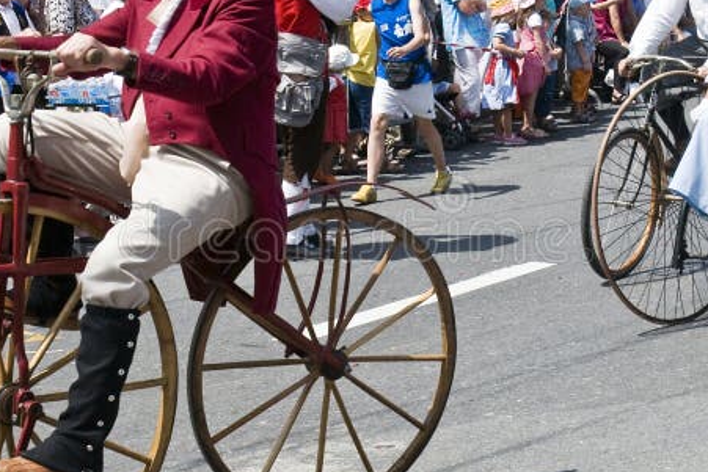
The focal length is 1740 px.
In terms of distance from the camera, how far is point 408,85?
1164 centimetres

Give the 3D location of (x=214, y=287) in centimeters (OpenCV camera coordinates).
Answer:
(-41, 15, 510)

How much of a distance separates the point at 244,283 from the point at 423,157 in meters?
4.74

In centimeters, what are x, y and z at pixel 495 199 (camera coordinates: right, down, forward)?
(95, -24, 1165)

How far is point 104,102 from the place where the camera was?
10.1m

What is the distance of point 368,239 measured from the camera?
237 inches

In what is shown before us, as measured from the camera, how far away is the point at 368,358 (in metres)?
5.69

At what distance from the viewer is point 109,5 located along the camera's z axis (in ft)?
36.7

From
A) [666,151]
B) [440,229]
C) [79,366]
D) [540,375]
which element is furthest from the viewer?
[440,229]

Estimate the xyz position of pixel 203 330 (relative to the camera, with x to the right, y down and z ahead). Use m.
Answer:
(-0.43, 0.27, 5.01)

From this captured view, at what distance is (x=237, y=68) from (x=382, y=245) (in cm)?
145

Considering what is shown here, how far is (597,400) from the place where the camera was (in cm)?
677

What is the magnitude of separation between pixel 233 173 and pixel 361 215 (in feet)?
2.03

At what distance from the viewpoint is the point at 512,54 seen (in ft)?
46.6

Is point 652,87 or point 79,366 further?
point 652,87

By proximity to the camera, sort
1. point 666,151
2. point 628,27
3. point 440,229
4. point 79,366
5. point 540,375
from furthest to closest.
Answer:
point 628,27 > point 440,229 > point 666,151 > point 540,375 > point 79,366

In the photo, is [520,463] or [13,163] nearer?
[13,163]

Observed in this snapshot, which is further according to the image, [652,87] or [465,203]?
[465,203]

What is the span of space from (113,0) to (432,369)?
5273 millimetres

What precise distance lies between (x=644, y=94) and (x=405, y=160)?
4.96 m

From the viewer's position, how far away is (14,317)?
4734mm

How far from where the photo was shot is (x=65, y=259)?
15.8 ft

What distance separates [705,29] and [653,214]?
5.86 feet
